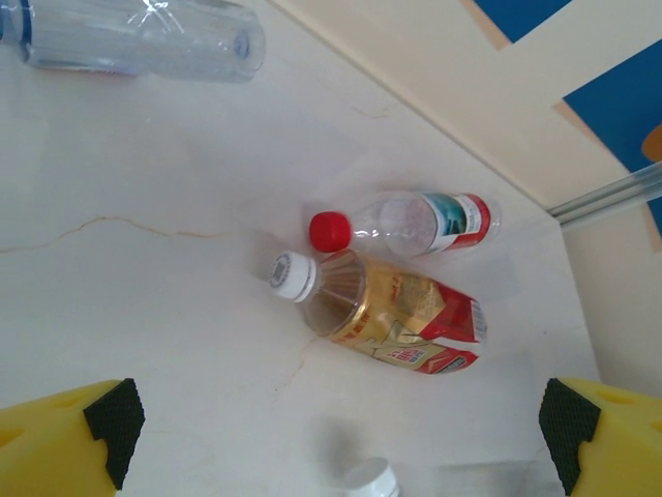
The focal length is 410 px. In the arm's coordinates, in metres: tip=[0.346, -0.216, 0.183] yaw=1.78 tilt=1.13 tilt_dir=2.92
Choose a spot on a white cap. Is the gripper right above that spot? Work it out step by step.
White cap: at (372, 477)
Spot straight below the gripper: (123, 441)
Gap right in the image ≈ 0.132 m
Gap up in the image ≈ -0.016 m
Image right, in the arm's axes = (cos(yaw), sin(yaw)) = (cos(1.78), sin(1.78)) = (-0.208, 0.978)
Image up, in the arm's axes = (-sin(yaw), cos(yaw)) = (-0.978, -0.208)
Move = gap right × image right + gap up × image up = 0.132 × (-0.208, 0.978) + (-0.016) × (-0.978, -0.208) = (-0.012, 0.132) m
Goal = tip + move = (0.346, -0.216) + (-0.012, 0.132) = (0.334, -0.084) m
Distance to move = √((-0.012)² + 0.132²) = 0.133 m
Lined up (within 0.02 m)? 0.133 ≥ 0.02, so no
